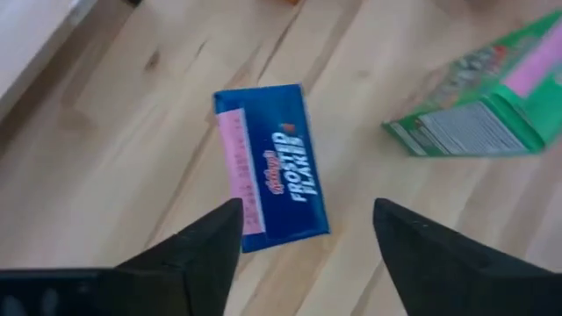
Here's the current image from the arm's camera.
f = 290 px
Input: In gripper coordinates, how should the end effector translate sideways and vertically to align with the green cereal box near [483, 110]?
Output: 3.7 inches to the right, 1.2 inches up.
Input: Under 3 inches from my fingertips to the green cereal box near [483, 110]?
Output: No.
